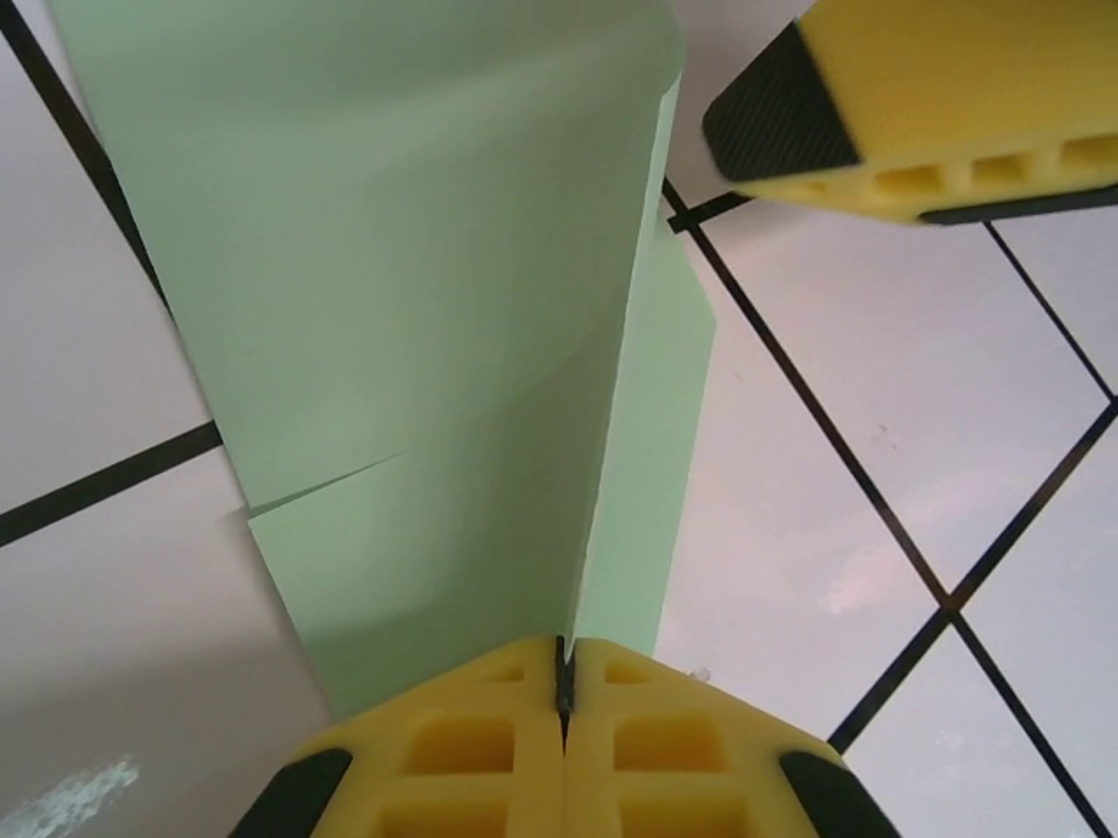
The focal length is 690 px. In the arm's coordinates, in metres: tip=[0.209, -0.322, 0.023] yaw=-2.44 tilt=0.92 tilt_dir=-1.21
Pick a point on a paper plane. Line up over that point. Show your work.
Paper plane: at (472, 315)
Spot straight below the gripper: (525, 677)
Gap right in the picture ~ -0.012 m
Gap up in the picture ~ 0.061 m
Picture right, in the arm's axes = (cos(yaw), sin(yaw)) = (cos(-2.44), sin(-2.44)) = (-0.764, -0.645)
Picture up, in the arm's axes = (-sin(yaw), cos(yaw)) = (0.645, -0.764)
Move = gap right * picture right + gap up * picture up = -0.012 * (-0.764, -0.645) + 0.061 * (0.645, -0.764) = (0.049, -0.039) m
Target = tip + move = (0.209, -0.322) + (0.049, -0.039) = (0.258, -0.361) m
Length of the move = sqrt(0.049**2 + (-0.039)**2) = 0.063 m
Lined up to begin with (within 0.02 m)? 0.063 >= 0.02, so no
